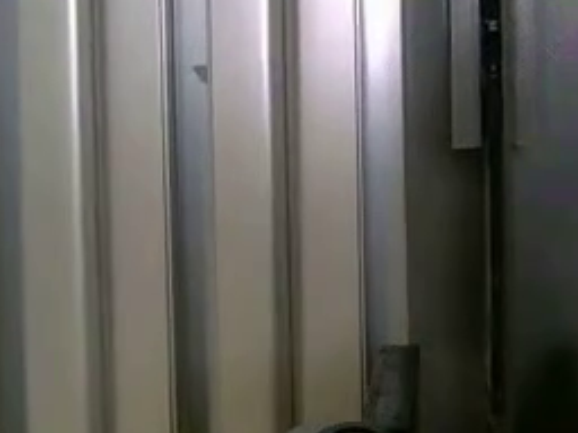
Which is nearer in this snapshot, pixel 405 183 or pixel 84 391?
pixel 405 183

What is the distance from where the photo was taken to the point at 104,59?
19.2 cm

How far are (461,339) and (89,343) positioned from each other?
0.079m

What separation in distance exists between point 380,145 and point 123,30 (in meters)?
0.059

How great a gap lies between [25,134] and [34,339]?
0.143ft

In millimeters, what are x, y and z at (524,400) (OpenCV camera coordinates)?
(47, 37, 177)

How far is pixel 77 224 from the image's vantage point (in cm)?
19.7

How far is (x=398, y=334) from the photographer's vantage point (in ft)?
0.625

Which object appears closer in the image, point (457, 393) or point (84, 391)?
point (457, 393)

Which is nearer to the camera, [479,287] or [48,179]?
[479,287]

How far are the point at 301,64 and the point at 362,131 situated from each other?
1.9cm

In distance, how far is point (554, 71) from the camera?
0.545 feet

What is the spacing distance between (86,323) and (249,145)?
0.051 meters

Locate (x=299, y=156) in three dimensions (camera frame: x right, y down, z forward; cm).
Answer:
(0.2, -1.3, 18.8)

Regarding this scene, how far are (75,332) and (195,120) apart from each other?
0.168ft

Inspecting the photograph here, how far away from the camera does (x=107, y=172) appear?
19.5 cm

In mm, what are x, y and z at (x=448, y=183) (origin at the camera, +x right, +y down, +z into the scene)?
(31, -6, 174)

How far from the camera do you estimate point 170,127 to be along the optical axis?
0.634 ft

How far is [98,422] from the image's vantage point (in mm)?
203

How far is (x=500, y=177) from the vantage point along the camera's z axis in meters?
0.161

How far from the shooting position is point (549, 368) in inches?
6.91
